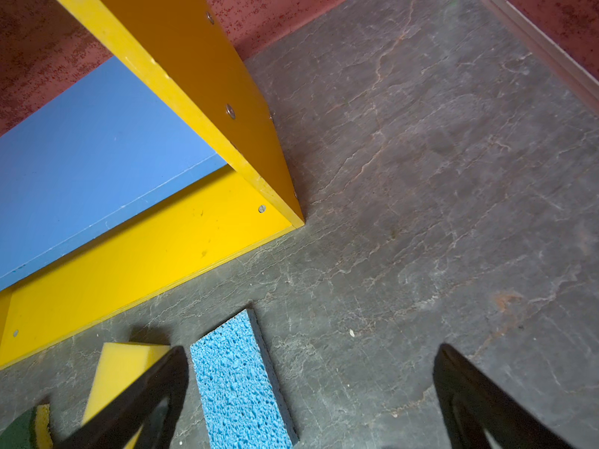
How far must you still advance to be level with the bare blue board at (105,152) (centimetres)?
15.0
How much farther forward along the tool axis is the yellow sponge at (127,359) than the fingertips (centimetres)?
11.9
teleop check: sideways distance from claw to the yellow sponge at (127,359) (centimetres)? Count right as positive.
-19.7
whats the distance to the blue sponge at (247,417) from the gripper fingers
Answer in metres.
0.189
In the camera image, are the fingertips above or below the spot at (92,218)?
below
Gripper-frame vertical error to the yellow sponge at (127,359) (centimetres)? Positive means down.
16.3
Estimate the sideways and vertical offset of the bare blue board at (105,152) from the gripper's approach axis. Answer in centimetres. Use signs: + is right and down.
-17.1, -4.1
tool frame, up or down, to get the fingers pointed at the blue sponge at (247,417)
down
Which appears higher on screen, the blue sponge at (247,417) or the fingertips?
the fingertips
